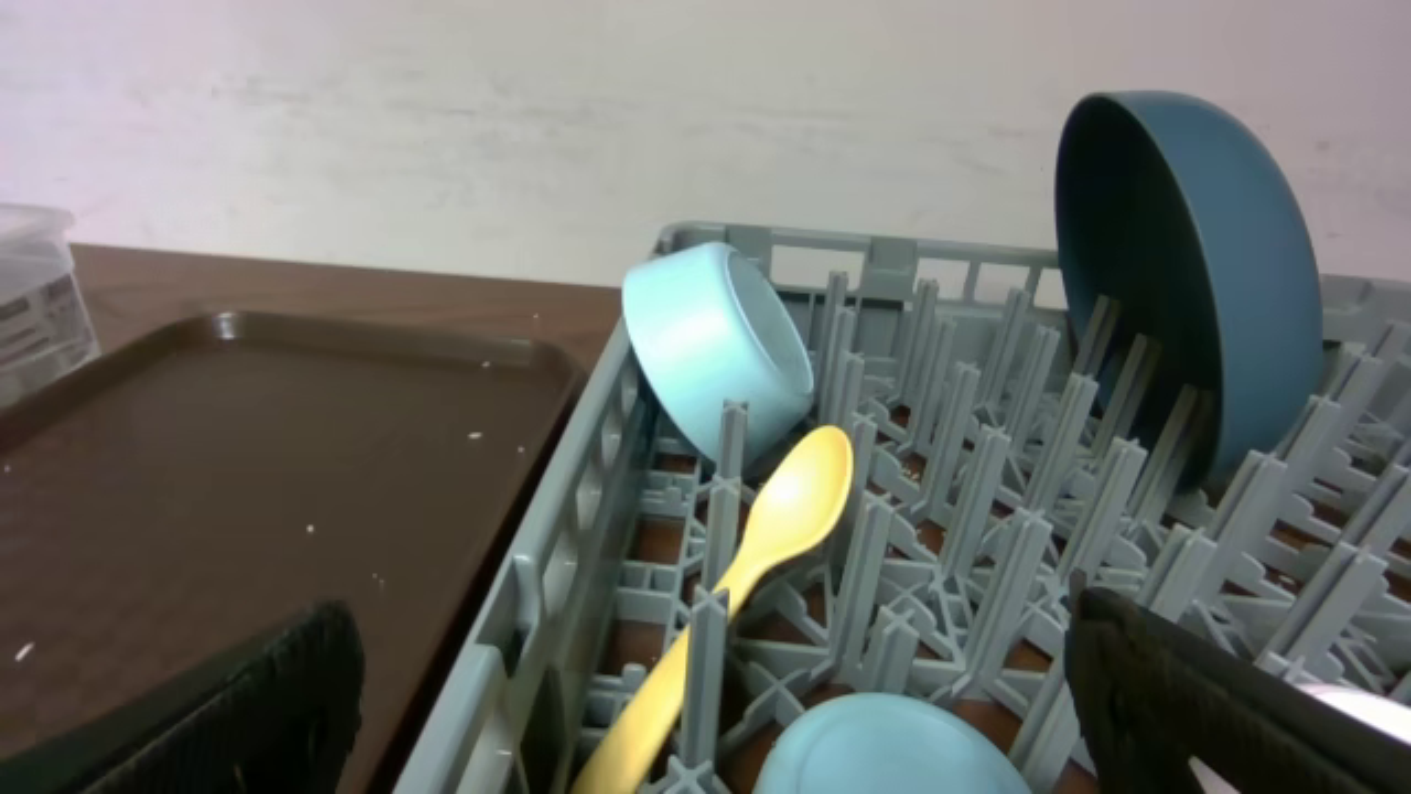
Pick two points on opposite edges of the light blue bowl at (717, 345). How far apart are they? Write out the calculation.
Physical size ≈ 10.4 cm
Opposite edges: (665, 255), (773, 443)
Size in the image = sqrt((773 - 665)^2 + (443 - 255)^2) = 217 px
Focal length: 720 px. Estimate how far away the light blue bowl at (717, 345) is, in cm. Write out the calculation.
Distance from the camera = focal length * physical size / size in the image = 720 * 10.4 / 217 = 34.5 cm
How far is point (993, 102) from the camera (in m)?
0.524
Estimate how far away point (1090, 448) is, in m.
0.417
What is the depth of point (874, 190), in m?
0.563
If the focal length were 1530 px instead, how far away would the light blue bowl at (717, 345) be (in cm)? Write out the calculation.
Distance from the camera = focal length * physical size / size in the image = 1530 * 10.4 / 217 = 73.3 cm
